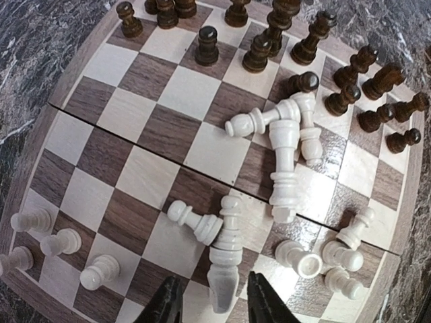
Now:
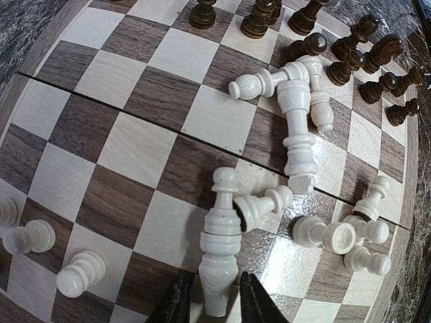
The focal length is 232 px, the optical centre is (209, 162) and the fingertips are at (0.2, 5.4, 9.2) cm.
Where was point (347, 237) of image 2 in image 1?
[314, 265]
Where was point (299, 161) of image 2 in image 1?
[280, 195]
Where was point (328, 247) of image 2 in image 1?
[296, 271]
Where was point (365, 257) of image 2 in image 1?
[342, 280]
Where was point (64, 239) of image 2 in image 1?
[88, 244]
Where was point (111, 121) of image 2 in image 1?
[126, 153]
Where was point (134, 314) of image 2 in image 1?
[139, 306]
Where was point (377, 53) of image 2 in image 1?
[379, 81]
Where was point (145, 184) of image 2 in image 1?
[153, 206]
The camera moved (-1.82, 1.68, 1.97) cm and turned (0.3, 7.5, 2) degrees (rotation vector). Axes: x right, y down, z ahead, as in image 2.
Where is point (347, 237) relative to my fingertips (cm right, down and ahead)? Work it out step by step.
In image 1: (314, 265)
Lens distortion: too large to triangulate
Depth by eye: about 8.0 cm
Right of the camera: about 5.6 cm
Down from the camera: about 3.0 cm
From the fingertips = (right, down, depth) - fingertips = (5.6, 3.0, 8.0) - (0.2, 5.4, 9.2) = (5.4, -2.4, -1.2) cm
Is that point where the fingertips would close? no
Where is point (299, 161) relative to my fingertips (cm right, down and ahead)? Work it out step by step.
In image 1: (280, 195)
Lens distortion: small
Without the rotation = (280, 195) rotated by (-0.3, -7.5, -2) degrees = (249, 193)
Disparity in x = 249 - 299 = -50 px
Pixels from centre = 249 - 209 = 40 px
Depth = (focal length * move right - pixels from centre * move ahead) / disparity = (232 * (-1.82) - 40 * 1.97) / (-50) = (-422.24 - 78.8) / (-50) = -501.04 / (-50) = 10.0 cm
Right of the camera: about 4.1 cm
Down from the camera: about 0.0 cm
From the fingertips = (right, down, depth) - fingertips = (4.1, 0.0, 10.0) - (0.2, 5.4, 9.2) = (3.9, -5.4, 0.8) cm
Is that point where the fingertips would close? no
